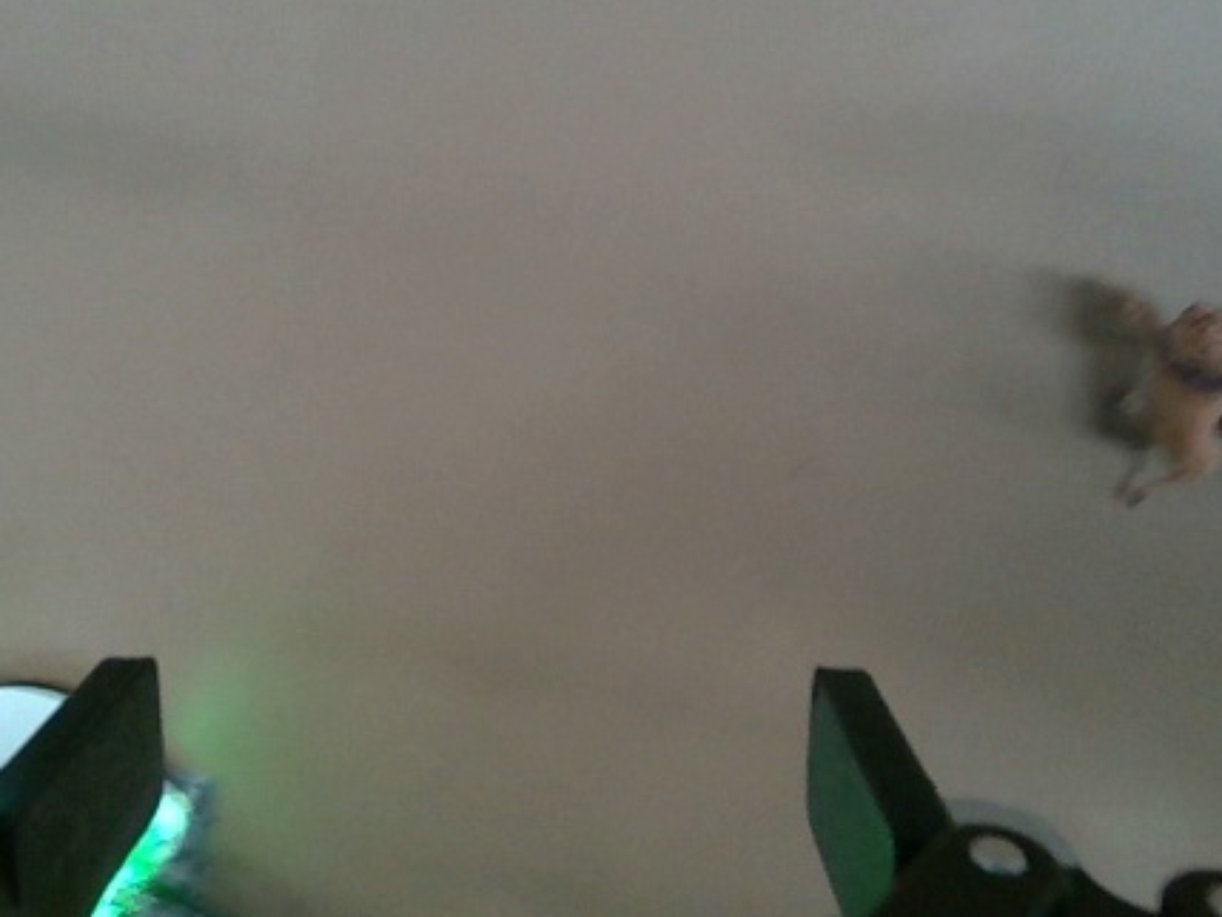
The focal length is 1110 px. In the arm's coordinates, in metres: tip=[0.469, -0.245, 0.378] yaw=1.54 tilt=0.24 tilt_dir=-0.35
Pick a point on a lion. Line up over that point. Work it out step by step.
Lion: pixel (1175, 397)
Where the gripper would land: (594, 195)
Offset right in the image ~ 0.260 m
Offset up in the image ~ -0.080 m
Image right, in the arm's axes = (cos(yaw), sin(yaw)) = (cos(1.54), sin(1.54)) = (0.031, 1.000)
Image up, in the arm's axes = (-sin(yaw), cos(yaw)) = (-1.000, 0.031)
Move = offset right * image right + offset up * image up = 0.260 * (0.031, 1.000) + (-0.080) * (-1.000, 0.031) = (0.088, 0.258) m
Target = tip + move = (0.469, -0.245) + (0.088, 0.258) = (0.557, 0.013) m
Length of the move = sqrt(0.088**2 + 0.258**2) = 0.273 m
Lined up before the move (within 0.02 m)? 0.273 >= 0.02, so no
